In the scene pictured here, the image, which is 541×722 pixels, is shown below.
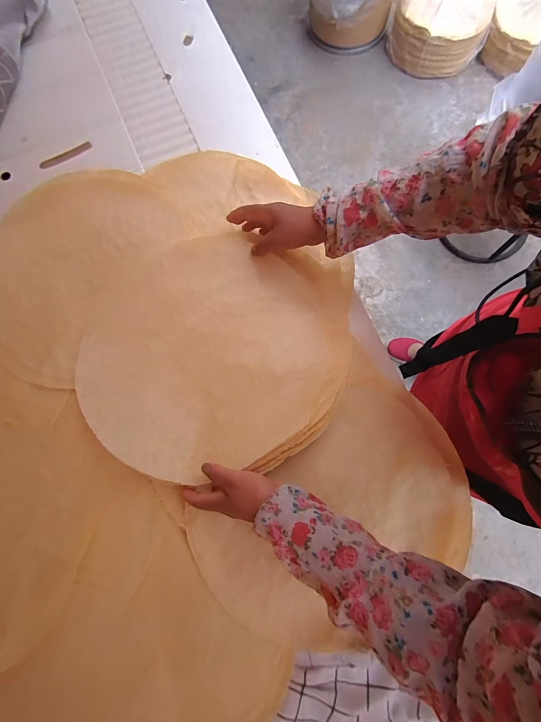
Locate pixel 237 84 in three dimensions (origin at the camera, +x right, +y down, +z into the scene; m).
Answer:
(-0.064, -0.530, 0.629)

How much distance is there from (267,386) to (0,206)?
58.1 cm

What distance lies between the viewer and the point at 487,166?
318 millimetres

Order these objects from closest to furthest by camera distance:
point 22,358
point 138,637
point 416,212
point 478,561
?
point 416,212 → point 138,637 → point 22,358 → point 478,561

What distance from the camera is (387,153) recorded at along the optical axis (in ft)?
4.667

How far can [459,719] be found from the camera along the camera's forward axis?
9.91 inches

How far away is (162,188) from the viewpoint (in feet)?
1.888

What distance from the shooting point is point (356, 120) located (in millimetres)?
1450

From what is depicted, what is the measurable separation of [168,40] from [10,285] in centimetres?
57.1

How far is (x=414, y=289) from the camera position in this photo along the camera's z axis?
1.309 meters

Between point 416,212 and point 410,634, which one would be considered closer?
point 410,634

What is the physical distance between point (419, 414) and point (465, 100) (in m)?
1.643

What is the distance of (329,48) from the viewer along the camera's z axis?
4.904ft

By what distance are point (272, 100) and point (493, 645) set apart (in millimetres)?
1867

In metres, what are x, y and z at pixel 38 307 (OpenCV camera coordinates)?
(-0.379, -0.087, 0.536)

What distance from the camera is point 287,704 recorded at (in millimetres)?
432

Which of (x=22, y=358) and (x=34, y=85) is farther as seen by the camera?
(x=34, y=85)

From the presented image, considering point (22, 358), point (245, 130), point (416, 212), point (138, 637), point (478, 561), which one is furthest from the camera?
point (478, 561)

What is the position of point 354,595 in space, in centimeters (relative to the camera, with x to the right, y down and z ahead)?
(7.9, 22.1, 30.9)

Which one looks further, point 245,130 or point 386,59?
point 386,59

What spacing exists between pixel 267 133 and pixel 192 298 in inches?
13.78

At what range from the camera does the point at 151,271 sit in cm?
51.6

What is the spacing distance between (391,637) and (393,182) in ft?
1.516
